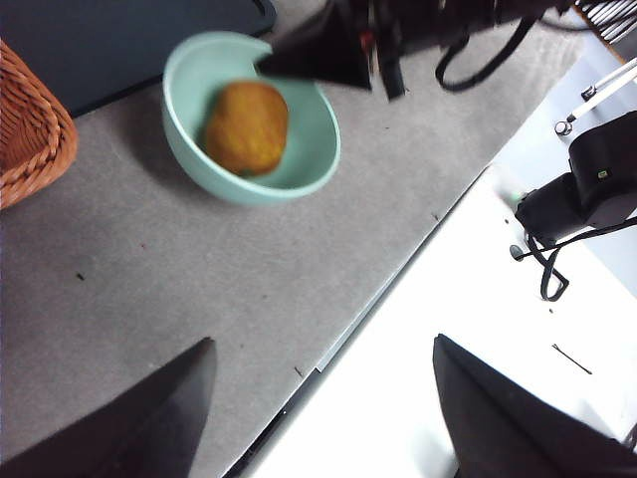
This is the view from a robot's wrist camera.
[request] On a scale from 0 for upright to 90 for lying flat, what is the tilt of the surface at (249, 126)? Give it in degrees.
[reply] ~67°
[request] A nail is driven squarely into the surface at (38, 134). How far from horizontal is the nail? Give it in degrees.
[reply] ~33°
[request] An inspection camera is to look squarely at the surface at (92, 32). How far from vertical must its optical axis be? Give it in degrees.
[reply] ~1°
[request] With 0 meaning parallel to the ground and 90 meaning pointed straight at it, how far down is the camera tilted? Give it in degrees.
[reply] ~54°
